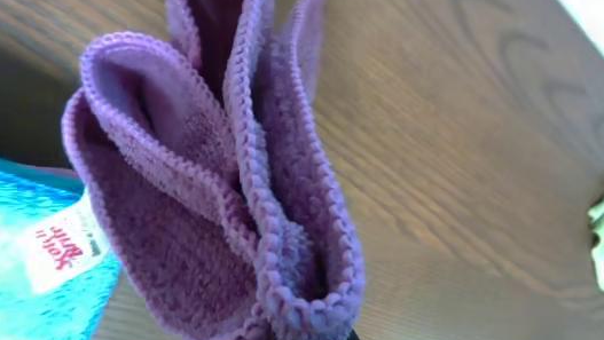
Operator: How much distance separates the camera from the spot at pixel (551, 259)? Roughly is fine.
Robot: Roughly 52 cm
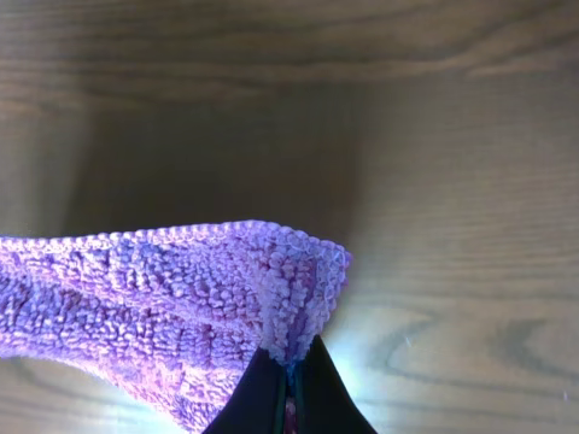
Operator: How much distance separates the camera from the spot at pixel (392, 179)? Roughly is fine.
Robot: Roughly 29 cm
